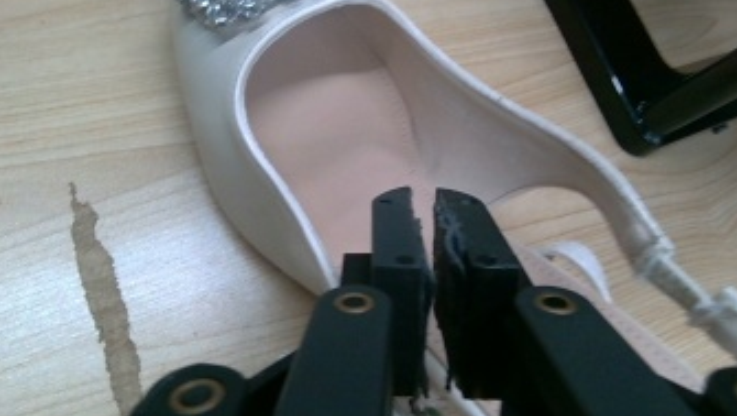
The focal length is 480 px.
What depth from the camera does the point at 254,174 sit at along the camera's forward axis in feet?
0.402

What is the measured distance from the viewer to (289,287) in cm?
15.6

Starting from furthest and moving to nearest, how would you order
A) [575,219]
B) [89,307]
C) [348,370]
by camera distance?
[575,219], [89,307], [348,370]

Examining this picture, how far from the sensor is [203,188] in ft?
0.517

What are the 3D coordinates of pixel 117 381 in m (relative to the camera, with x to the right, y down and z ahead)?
(-0.071, 0.049, 0.134)

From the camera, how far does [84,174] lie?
0.148m

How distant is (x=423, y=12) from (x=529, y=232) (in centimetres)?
10.4

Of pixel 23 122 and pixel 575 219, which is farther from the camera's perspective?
pixel 575 219

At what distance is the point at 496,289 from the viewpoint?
8.0 centimetres

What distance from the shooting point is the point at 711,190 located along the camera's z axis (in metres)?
0.228

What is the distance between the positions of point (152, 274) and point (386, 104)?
0.097 m

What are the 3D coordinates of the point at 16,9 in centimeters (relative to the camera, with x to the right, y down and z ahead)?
(-11.4, -6.4, 15.7)

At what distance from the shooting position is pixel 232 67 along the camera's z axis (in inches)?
5.38

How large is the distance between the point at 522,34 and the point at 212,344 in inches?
7.34

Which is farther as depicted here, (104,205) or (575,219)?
(575,219)

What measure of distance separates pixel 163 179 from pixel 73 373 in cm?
6.2

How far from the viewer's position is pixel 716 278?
212 mm

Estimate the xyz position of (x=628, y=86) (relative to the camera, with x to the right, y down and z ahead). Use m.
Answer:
(0.117, -0.055, 0.214)

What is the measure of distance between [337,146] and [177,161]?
0.176 feet

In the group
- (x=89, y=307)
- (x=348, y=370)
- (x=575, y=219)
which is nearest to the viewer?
(x=348, y=370)

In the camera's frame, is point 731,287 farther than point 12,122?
Yes

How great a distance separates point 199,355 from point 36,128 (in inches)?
3.37

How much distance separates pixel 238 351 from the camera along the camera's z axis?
14.6 cm
